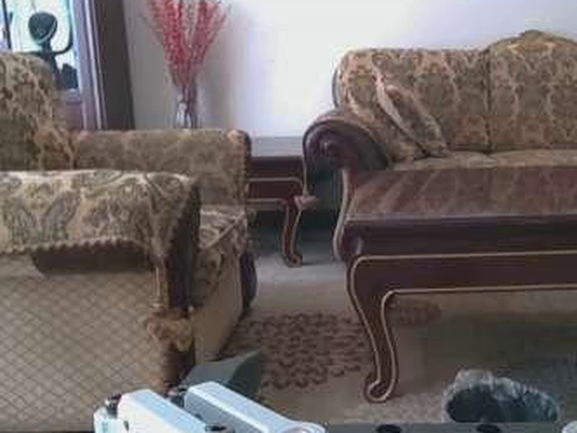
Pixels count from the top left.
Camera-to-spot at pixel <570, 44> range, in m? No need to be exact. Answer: 3.3 meters
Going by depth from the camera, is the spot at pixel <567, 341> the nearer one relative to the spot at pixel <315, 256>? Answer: Yes
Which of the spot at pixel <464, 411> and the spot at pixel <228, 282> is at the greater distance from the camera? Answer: The spot at pixel <228, 282>
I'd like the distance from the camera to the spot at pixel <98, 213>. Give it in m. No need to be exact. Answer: 1.4 meters
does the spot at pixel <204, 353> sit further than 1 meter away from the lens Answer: Yes
